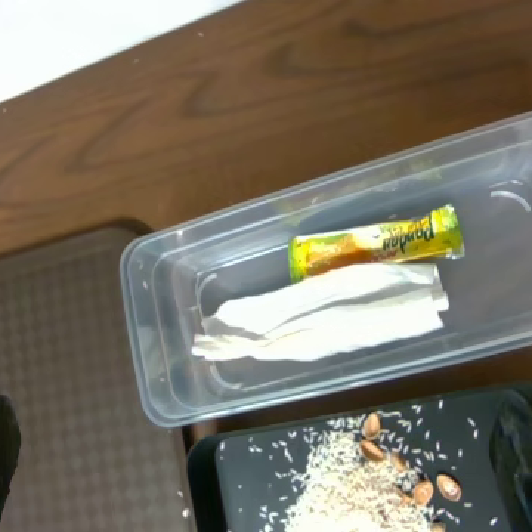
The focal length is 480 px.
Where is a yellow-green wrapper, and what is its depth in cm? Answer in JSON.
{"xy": [415, 238], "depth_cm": 36.4}
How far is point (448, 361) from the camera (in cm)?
35.6
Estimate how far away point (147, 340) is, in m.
0.35
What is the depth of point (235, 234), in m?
0.39
